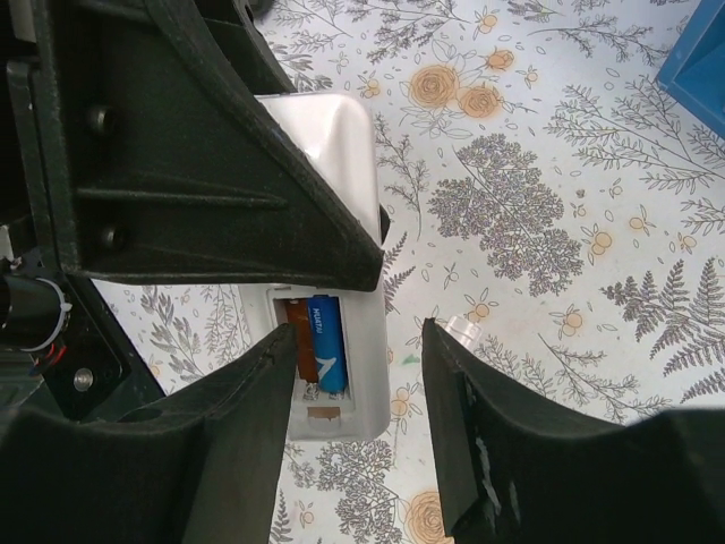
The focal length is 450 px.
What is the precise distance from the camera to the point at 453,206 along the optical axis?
337 mm

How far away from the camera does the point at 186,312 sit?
377 millimetres

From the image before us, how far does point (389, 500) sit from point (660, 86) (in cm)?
35.1

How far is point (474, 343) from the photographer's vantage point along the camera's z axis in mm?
311

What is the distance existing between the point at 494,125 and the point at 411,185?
7.8cm

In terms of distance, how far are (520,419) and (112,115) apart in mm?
108

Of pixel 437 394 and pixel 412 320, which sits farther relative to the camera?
pixel 412 320

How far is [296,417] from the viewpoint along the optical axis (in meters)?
0.170

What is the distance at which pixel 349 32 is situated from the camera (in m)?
0.394

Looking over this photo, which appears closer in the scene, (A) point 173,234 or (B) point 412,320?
(A) point 173,234

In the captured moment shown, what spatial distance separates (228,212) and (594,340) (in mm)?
266

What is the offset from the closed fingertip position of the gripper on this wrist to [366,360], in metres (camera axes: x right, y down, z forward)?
(0.003, 0.010, 0.006)

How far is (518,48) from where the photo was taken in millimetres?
351

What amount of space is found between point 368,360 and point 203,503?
0.095m

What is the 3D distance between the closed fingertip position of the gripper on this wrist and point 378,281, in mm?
21

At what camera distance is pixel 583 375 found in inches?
11.48

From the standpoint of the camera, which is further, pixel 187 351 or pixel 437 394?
pixel 187 351

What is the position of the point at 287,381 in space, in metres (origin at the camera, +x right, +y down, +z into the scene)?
(-0.022, 0.030, 0.129)

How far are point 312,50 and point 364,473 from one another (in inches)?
14.06

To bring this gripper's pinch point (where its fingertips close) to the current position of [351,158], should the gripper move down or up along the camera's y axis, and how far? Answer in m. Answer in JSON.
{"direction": "up", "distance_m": 0.052}

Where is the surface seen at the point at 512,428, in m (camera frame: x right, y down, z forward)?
(0.022, 0.022, 0.064)

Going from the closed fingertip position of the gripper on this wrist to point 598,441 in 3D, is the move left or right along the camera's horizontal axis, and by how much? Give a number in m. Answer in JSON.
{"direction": "right", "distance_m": 0.024}

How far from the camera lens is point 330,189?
0.120 metres

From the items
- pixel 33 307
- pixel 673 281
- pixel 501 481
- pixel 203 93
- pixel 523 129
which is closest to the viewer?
pixel 501 481

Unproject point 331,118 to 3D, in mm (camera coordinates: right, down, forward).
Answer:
(-8, -42, 119)

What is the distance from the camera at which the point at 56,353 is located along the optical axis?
0.394 meters

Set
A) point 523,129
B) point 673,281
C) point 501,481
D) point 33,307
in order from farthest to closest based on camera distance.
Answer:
point 33,307 → point 523,129 → point 673,281 → point 501,481
